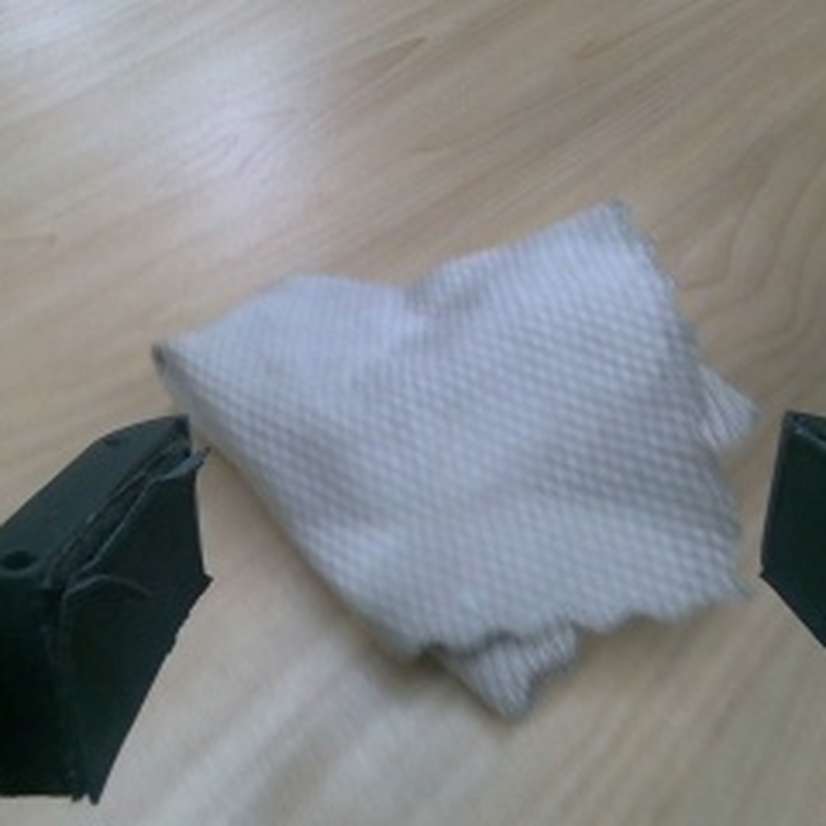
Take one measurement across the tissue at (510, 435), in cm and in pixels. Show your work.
Physical size ≈ 9.7 cm
Endpoints: (300, 551), (689, 337)
Apparent size = √((689 - 300)² + (551 - 337)²) = 444 px
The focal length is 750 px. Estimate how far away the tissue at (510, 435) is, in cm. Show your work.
Distance = focal length · physical size / apparent size = 750 · 9.7 / 444 = 16.4 cm
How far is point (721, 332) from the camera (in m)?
0.22
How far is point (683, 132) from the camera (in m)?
0.28
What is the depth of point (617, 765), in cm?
15.4
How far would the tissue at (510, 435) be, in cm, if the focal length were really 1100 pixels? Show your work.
Distance = focal length · physical size / apparent size = 1100 · 9.7 / 444 = 24.0 cm
